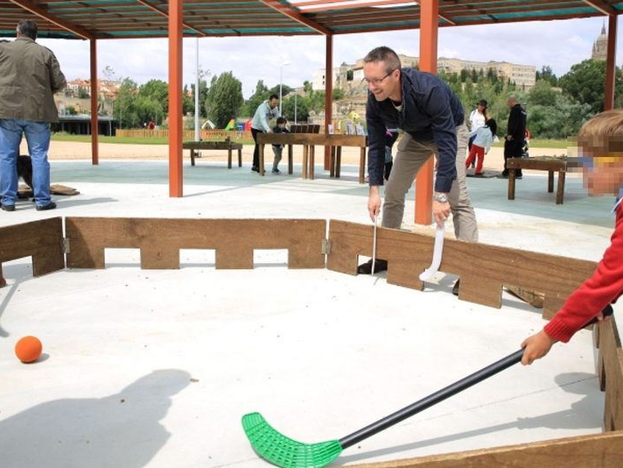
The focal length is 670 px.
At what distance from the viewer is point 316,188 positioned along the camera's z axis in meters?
11.2

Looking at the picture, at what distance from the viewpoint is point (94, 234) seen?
17.1 ft

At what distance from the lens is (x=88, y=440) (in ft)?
8.21

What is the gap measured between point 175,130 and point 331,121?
6.35m

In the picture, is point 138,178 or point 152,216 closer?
point 152,216

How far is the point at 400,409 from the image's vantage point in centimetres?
256

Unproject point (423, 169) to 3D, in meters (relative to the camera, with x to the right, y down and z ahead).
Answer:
(1.25, -0.72, 7.46)

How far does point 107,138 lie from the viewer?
45.4 m

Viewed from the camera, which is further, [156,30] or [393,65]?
[156,30]

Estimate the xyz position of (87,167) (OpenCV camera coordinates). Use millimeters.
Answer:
(-5108, -1510, 15141)

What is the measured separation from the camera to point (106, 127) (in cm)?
6983

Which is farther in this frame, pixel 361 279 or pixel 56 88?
pixel 56 88

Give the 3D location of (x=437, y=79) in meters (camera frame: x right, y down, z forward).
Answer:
(0.87, -1.06, 4.61)

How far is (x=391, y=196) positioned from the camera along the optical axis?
17.1 ft

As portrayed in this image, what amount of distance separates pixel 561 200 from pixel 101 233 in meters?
6.88

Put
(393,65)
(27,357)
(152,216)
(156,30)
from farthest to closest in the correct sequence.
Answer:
(156,30)
(152,216)
(393,65)
(27,357)

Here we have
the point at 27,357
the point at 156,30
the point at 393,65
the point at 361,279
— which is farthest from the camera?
the point at 156,30

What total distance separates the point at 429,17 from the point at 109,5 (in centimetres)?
731

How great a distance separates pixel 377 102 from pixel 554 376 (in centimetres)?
228

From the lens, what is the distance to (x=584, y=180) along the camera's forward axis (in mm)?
2435

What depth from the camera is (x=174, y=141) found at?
9.38 m

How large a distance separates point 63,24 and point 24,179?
622cm

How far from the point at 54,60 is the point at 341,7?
17.5 ft
